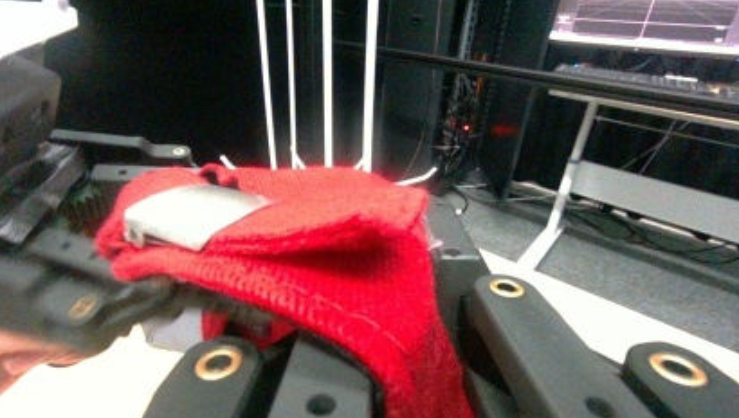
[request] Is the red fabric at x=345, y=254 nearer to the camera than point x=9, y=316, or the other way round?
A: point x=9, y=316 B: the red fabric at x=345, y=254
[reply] B
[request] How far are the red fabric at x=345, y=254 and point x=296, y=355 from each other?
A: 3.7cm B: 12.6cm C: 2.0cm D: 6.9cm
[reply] C
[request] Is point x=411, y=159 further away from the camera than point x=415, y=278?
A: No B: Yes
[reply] B
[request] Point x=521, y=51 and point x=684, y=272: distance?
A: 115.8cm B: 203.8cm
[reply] A
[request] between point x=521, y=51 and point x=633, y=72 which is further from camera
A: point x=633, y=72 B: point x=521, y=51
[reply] B
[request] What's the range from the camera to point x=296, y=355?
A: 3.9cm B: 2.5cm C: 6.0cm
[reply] C
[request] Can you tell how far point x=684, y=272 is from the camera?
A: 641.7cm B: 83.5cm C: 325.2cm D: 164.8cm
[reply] D
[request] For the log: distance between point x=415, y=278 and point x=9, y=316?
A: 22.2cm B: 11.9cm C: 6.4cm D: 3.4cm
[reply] B
